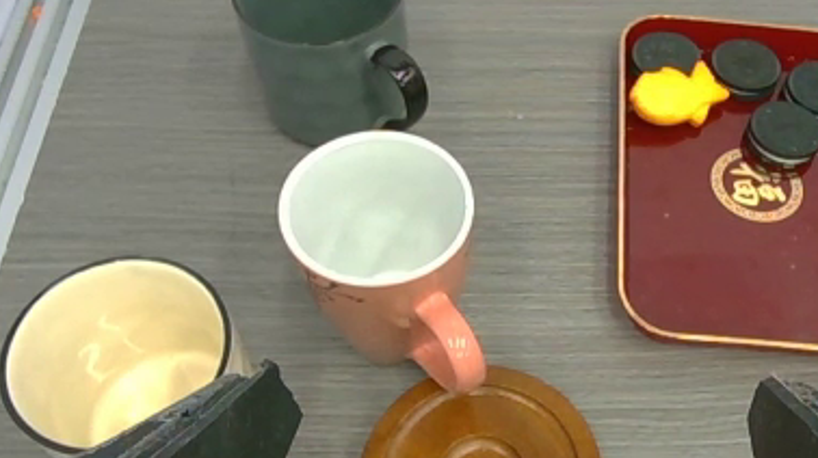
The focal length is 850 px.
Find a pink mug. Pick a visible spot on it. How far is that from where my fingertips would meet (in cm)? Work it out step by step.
Where the fingertips would meet: pixel (517, 400), depth: about 14.9 cm
Pink mug: pixel (377, 199), depth: about 40.3 cm
Forward = object depth - fingertip depth = 40.3 - 14.9 = 25.4 cm
Right of the fingertips: about -7.2 cm
Down from the fingertips: about -6.4 cm
Total distance = sqrt(forward^2 + right^2 + down^2) = sqrt(25.4^2 + (-7.2)^2 + (-6.4)^2) = 27.2 cm
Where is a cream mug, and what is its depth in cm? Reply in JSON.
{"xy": [124, 335], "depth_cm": 37.7}
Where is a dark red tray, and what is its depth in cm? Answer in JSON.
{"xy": [810, 268], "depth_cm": 47.6}
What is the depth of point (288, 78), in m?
0.450
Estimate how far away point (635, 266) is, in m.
0.469
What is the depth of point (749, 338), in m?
0.446
